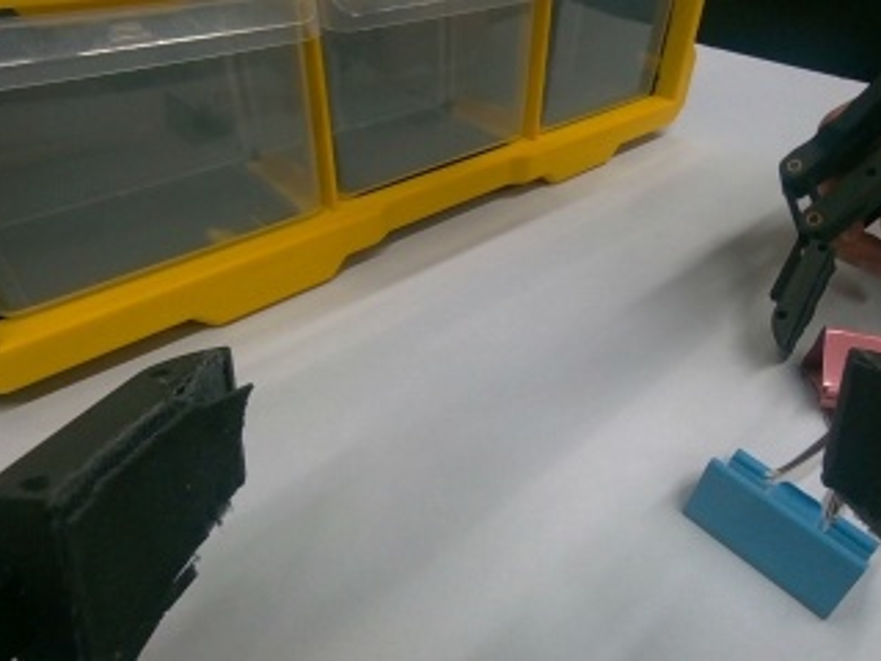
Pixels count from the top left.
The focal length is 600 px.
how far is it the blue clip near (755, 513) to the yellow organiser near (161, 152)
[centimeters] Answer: 20.4
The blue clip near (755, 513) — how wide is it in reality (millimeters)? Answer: 23
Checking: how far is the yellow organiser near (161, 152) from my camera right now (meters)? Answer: 0.188
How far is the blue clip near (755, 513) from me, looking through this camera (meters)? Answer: 0.154
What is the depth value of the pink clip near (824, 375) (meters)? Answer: 0.202
